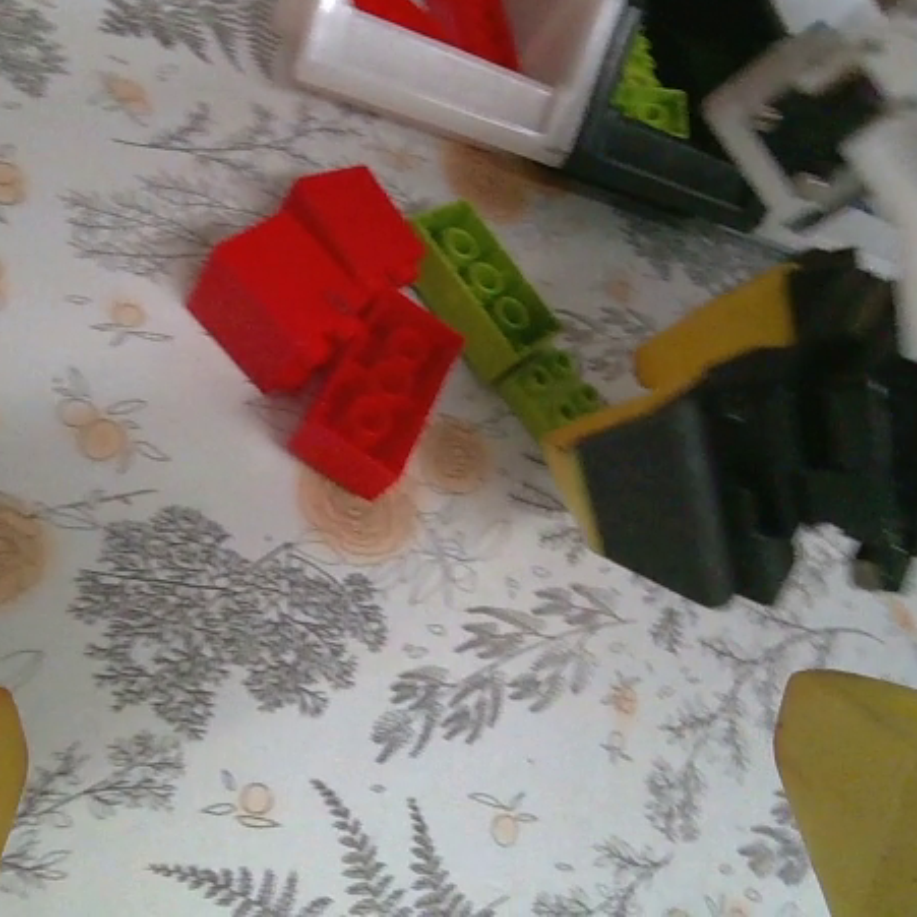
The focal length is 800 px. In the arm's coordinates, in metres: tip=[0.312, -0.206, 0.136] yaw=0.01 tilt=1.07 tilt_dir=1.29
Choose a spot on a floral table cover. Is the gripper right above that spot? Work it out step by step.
Floral table cover: at (306, 698)
Spot straight below the gripper: (166, 818)
Gap right in the picture ≈ 0.033 m
Gap up in the picture ≈ 0.031 m
Picture right, in the arm's axes = (cos(yaw), sin(yaw)) = (cos(0.01), sin(0.01)) = (1.000, 0.010)
Picture up, in the arm's axes = (-sin(yaw), cos(yaw)) = (-0.010, 1.000)
Move = gap right · picture right + gap up · picture up = 0.033 · (1.000, 0.010) + 0.031 · (-0.010, 1.000) = (0.033, 0.031) m
New position = tip + move = (0.312, -0.206) + (0.033, 0.031) = (0.345, -0.175) m
Distance to move = √(0.033² + 0.031²) = 0.045 m
Lined up (within 0.02 m)? 0.045 ≥ 0.02, so no
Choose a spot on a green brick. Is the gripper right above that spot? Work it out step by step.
Green brick: at (472, 285)
Spot straight below the gripper: (166, 818)
Gap right in the picture ≈ 0.081 m
Gap up in the picture ≈ 0.173 m
Picture right, in the arm's axes = (cos(yaw), sin(yaw)) = (cos(0.01), sin(0.01)) = (1.000, 0.010)
Picture up, in the arm's axes = (-sin(yaw), cos(yaw)) = (-0.010, 1.000)
Move = gap right · picture right + gap up · picture up = 0.081 · (1.000, 0.010) + 0.173 · (-0.010, 1.000) = (0.079, 0.174) m
New position = tip + move = (0.312, -0.206) + (0.079, 0.174) = (0.391, -0.032) m
Distance to move = √(0.079² + 0.174²) = 0.191 m
Lined up (within 0.02 m)? 0.191 ≥ 0.02, so no
